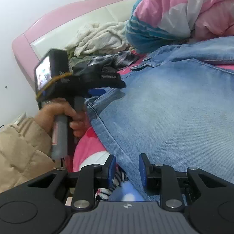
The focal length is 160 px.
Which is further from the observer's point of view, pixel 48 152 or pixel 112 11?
pixel 112 11

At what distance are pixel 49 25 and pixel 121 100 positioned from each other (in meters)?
0.98

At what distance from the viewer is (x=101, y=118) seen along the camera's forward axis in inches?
11.10

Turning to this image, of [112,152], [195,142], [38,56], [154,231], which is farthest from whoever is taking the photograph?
[38,56]

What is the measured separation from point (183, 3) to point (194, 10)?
0.04 metres

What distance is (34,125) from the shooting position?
0.23 metres

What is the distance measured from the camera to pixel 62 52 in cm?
25.0

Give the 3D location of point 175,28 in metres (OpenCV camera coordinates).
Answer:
(0.183, -0.288, 0.426)

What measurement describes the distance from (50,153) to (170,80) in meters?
0.23

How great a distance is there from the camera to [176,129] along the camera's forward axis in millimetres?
159

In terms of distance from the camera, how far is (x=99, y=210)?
5.4 cm

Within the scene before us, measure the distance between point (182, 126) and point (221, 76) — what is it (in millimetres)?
98

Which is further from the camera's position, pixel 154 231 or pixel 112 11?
pixel 112 11

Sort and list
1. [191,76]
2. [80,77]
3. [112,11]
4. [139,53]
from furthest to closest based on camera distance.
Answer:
[112,11] → [139,53] → [80,77] → [191,76]

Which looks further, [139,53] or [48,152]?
[139,53]

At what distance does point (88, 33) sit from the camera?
0.79m

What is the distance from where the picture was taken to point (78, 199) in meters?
0.06

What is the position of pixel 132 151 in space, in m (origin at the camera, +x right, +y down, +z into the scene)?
(0.016, 0.038, 0.171)

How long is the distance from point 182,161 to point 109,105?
0.650 ft

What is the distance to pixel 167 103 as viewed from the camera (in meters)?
0.21

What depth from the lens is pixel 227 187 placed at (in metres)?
0.06

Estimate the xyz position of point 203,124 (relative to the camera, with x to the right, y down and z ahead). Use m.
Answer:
(0.087, 0.007, 0.141)

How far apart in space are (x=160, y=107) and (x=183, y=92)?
0.131 ft
